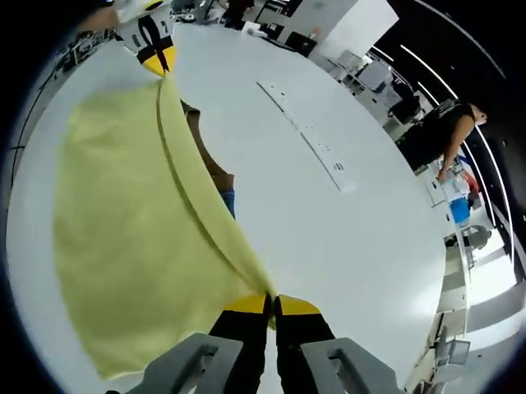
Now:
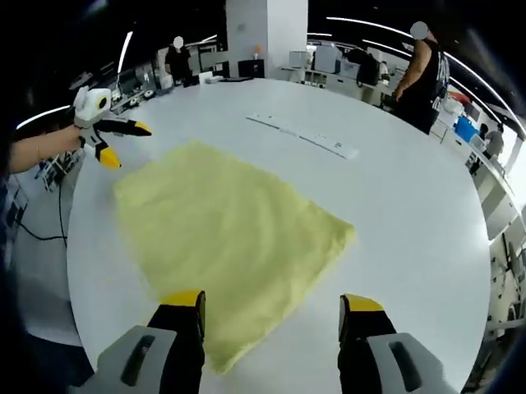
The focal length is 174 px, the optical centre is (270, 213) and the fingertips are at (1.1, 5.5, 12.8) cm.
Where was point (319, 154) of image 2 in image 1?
[312, 167]
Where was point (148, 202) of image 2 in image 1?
[87, 141]
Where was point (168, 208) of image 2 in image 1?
[102, 159]
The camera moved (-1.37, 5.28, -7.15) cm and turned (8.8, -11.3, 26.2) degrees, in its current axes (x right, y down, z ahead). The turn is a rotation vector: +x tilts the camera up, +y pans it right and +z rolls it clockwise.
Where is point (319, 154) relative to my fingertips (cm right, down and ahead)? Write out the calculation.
Match in image 1: (312, 167)
Lens distortion: too large to triangulate
Estimated depth ≈ 30.4 cm
Right of the camera ≈ 9.1 cm
Down from the camera ≈ -11.1 cm
Offset = (right, down, depth) - fingertips = (9.1, -11.1, 30.4) - (1.1, 5.5, 12.8) = (8.0, -16.6, 17.6) cm
Is that point where the fingertips would close? no
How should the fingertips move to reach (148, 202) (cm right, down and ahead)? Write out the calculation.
Match in image 1: (87, 141)
Lens distortion: too large to triangulate
Estimated depth ≈ 23.3 cm
Right of the camera ≈ -19.9 cm
Down from the camera ≈ -1.9 cm
Offset = (right, down, depth) - fingertips = (-19.9, -1.9, 23.3) - (1.1, 5.5, 12.8) = (-21.0, -7.4, 10.5) cm
Is that point where the fingertips would close? no
